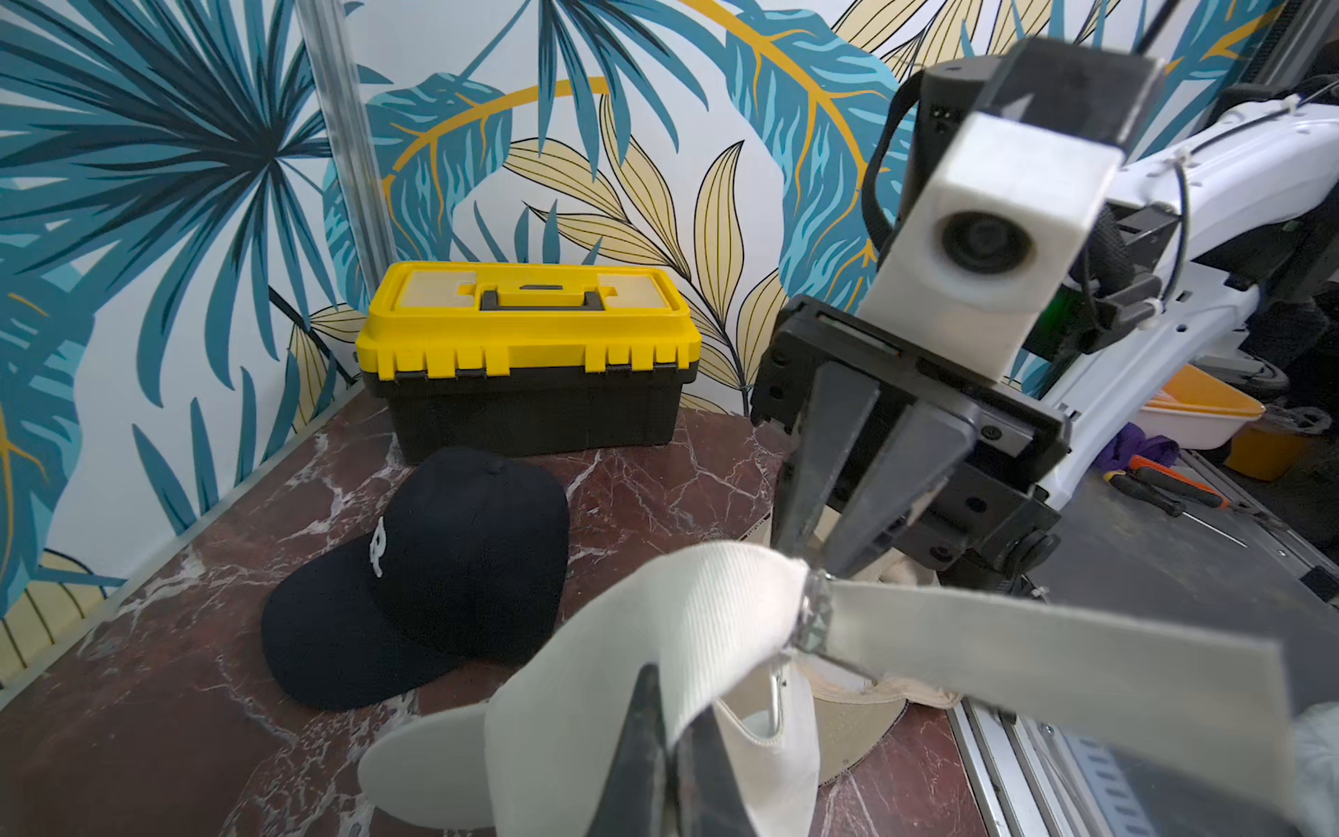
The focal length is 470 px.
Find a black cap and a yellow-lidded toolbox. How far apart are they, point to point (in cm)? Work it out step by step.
Black cap: at (439, 591), depth ≈ 35.8 cm
Yellow-lidded toolbox: at (513, 358), depth ≈ 49.0 cm
Difference across the image ≈ 18.2 cm
Depth difference = 49.0 - 35.8 = 13.2 cm
Distance = √(difference across the image² + depth difference²) = √(18.2² + 13.2²) = 22.5 cm
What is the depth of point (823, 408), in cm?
15.6
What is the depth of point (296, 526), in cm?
46.9
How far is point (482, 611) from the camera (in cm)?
36.2
